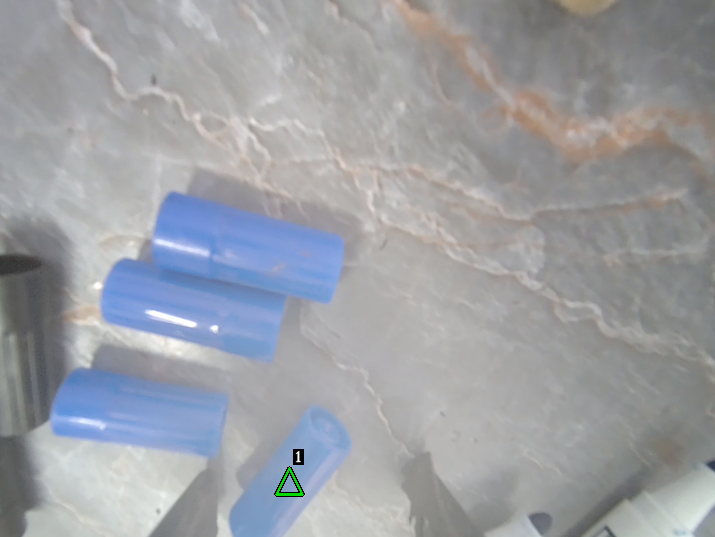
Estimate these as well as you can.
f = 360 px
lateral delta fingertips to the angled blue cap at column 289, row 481 0.5 centimeters to the left.
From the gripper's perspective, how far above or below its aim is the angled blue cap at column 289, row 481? 1.1 centimeters up.
